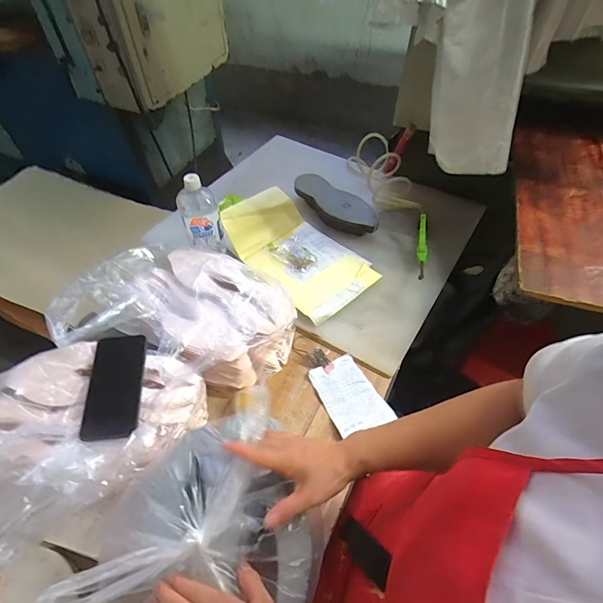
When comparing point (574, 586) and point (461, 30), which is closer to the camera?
point (574, 586)

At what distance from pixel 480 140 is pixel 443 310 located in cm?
33.3

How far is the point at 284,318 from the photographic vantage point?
2.342ft

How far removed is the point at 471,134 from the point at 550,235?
0.229 m

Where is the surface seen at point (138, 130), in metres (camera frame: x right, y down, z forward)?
(-0.596, -0.627, 1.385)

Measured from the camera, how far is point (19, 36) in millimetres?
1199

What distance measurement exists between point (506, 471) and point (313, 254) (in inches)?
27.11

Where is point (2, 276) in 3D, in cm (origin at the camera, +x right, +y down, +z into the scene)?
(-114.2, -9.6, 144.6)

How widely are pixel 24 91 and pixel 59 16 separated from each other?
51.2cm

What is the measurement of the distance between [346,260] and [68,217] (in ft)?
4.092

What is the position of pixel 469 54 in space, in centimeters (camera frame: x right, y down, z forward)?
(28.5, -41.9, 64.1)

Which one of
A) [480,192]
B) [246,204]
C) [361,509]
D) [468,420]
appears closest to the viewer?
[468,420]

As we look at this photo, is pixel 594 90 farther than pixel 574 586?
Yes

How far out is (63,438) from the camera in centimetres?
51.2

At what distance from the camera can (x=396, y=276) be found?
0.858m

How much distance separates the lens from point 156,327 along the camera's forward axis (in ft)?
2.135

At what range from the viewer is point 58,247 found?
1.524 meters

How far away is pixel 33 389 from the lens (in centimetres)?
54.9

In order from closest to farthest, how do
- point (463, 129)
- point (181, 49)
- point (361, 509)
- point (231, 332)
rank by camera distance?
1. point (361, 509)
2. point (231, 332)
3. point (463, 129)
4. point (181, 49)

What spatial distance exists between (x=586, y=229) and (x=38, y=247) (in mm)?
1750

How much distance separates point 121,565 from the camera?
0.401 metres

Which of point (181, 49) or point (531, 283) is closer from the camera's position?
point (531, 283)

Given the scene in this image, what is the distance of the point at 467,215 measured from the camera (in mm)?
1020
